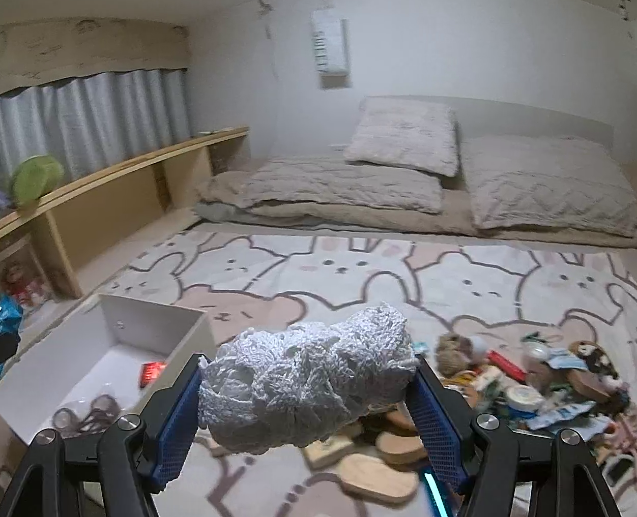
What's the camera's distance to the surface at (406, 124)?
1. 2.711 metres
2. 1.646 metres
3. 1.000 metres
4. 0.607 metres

3

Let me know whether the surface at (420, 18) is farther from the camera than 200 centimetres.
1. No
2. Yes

1

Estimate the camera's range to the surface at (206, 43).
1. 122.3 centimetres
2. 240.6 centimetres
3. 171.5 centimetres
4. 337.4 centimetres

1

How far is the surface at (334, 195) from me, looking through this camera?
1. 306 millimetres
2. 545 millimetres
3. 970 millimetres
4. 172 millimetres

3

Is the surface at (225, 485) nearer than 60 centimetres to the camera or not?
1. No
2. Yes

2

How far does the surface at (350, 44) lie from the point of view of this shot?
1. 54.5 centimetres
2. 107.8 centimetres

2

